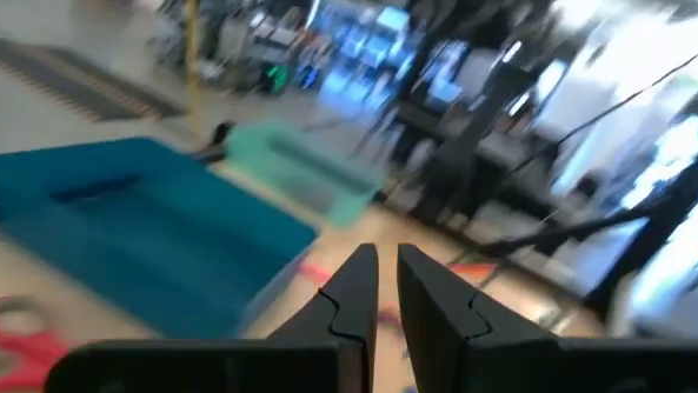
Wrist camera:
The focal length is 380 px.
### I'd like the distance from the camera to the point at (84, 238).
Roughly 11.4 inches from the viewpoint.

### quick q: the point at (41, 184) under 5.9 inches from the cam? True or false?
false

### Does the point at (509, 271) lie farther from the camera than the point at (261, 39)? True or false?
false

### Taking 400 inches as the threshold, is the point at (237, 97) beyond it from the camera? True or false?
false

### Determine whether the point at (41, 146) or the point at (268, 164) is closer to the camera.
the point at (268, 164)

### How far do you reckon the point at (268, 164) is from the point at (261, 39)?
Close to 202.8 inches.

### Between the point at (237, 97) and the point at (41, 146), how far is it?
Close to 112.6 inches.

